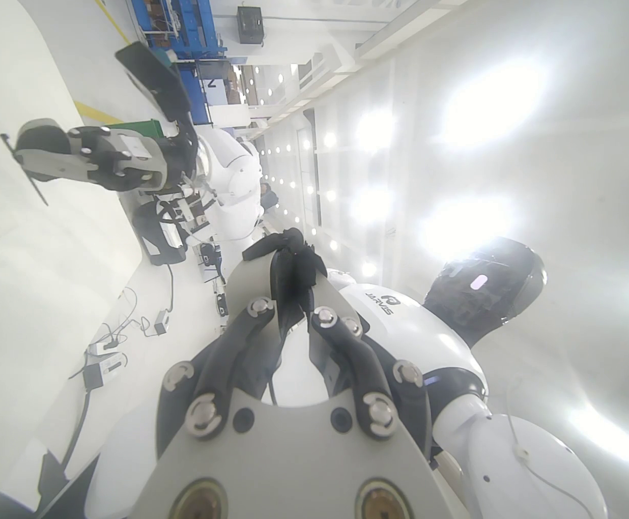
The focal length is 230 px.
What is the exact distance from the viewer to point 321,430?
0.188ft

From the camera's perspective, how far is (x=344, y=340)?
0.083 metres

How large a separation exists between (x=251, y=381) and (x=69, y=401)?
5.712 ft

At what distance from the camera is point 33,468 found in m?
0.510

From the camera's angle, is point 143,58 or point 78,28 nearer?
point 143,58

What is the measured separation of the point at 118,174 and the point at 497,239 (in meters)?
0.684

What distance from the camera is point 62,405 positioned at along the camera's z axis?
1.049m

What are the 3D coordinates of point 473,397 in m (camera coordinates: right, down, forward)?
(0.237, 0.207, 0.363)

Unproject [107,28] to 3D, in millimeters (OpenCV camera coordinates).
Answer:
(-2700, -3001, 2737)

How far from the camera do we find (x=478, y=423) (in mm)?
325

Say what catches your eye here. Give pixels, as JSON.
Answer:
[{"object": "zip tie", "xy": [35, 189]}]

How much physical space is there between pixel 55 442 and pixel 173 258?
1.791 m

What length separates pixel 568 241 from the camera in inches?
129.19

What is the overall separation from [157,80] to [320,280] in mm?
243

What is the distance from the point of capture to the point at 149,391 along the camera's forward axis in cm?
176.9

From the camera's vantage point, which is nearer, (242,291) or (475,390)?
(242,291)

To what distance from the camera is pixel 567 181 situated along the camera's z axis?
3.171 meters

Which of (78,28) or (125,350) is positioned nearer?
(125,350)
